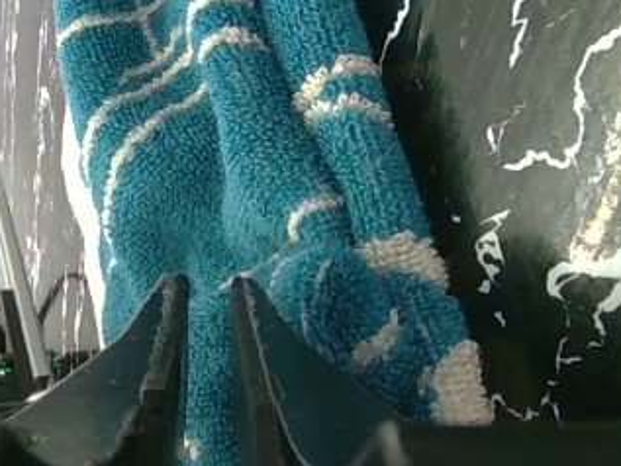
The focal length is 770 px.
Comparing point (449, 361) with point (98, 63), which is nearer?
point (449, 361)

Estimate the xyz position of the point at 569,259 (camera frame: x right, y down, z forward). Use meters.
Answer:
(0.035, 0.003, 0.110)

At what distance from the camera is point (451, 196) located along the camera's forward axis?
0.427 feet

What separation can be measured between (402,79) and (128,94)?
0.062 m

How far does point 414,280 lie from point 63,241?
0.329 m

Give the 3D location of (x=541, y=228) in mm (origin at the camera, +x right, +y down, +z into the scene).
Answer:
(33, -1, 114)

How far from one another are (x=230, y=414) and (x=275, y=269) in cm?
2.9

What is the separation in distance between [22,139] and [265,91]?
0.451 m

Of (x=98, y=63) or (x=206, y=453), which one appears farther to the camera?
(x=98, y=63)

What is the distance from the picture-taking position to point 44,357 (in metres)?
0.523

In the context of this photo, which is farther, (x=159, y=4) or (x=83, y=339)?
(x=83, y=339)

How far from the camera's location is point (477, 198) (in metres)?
0.125

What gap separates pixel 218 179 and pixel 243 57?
2.7 cm

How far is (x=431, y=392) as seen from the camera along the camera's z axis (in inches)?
4.83

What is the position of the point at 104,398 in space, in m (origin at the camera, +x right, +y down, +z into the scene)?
(-0.023, 0.019, 0.086)

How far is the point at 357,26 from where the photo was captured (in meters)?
0.143

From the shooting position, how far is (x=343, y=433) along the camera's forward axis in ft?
0.253

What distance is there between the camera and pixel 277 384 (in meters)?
0.092

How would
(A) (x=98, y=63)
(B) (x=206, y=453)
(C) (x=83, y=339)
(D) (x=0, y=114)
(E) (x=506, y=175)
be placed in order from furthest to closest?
1. (D) (x=0, y=114)
2. (C) (x=83, y=339)
3. (A) (x=98, y=63)
4. (B) (x=206, y=453)
5. (E) (x=506, y=175)

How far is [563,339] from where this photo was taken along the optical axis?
4.39 inches

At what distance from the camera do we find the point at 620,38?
10.0 centimetres

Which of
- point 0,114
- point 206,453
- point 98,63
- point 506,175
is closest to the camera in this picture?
point 506,175

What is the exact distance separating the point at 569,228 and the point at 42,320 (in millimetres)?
445
